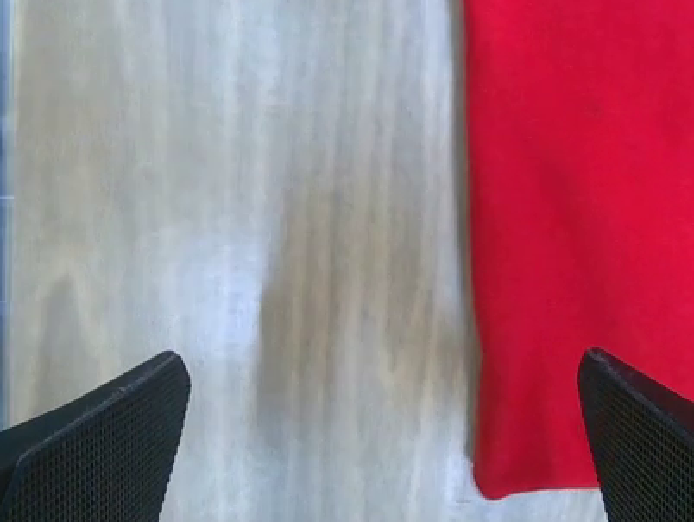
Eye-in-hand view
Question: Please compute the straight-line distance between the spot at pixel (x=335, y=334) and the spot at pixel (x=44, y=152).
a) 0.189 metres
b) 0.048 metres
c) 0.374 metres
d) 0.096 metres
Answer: d)

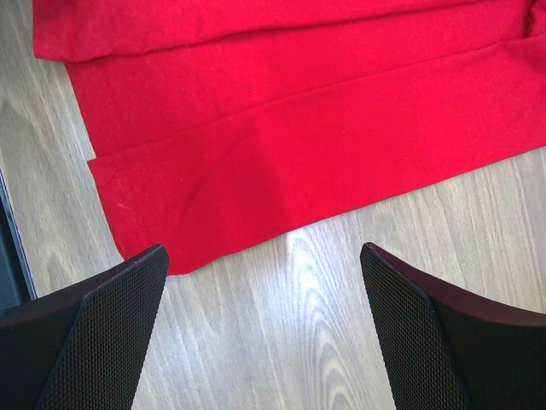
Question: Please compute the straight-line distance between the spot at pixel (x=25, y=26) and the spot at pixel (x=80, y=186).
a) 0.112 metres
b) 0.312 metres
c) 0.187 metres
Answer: a)

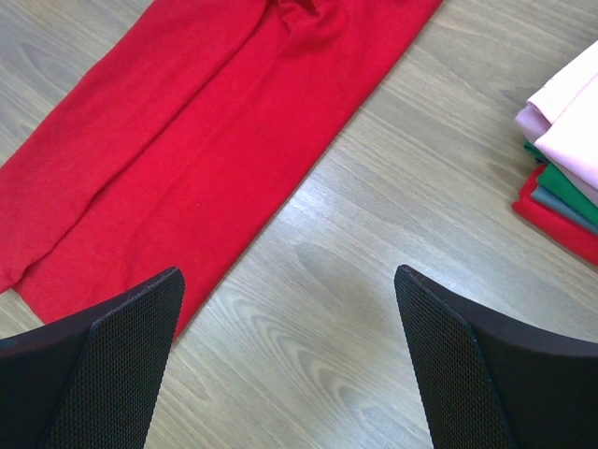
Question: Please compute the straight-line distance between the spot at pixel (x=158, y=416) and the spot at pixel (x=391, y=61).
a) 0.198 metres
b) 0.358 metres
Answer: b)

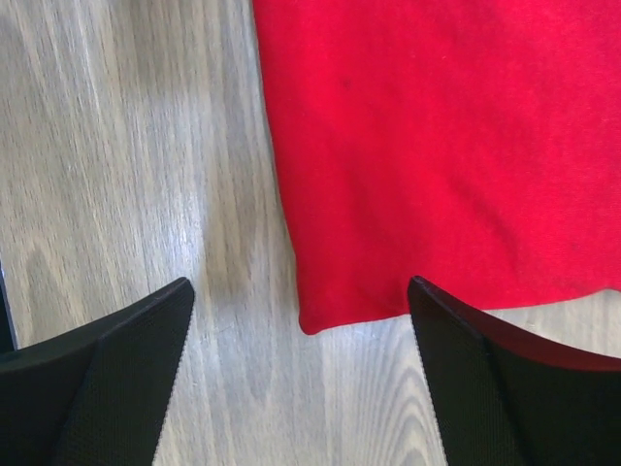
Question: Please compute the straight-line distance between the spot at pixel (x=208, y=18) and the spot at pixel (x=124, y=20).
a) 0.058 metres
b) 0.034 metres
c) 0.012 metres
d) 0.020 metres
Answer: b)

